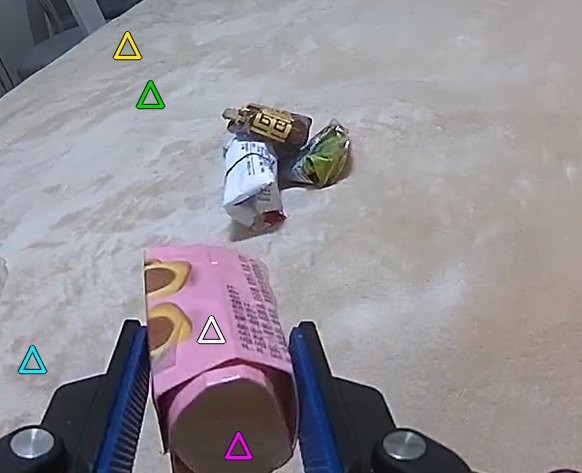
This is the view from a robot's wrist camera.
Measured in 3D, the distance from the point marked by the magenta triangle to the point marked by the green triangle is fifty-eight centimetres.
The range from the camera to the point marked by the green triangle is sixty-three centimetres.
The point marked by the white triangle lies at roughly eleven centimetres from the camera.
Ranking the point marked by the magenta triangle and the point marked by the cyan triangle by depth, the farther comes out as the point marked by the cyan triangle.
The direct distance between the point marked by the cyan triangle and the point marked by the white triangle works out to twenty-five centimetres.
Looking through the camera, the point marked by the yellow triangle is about ninety centimetres away.
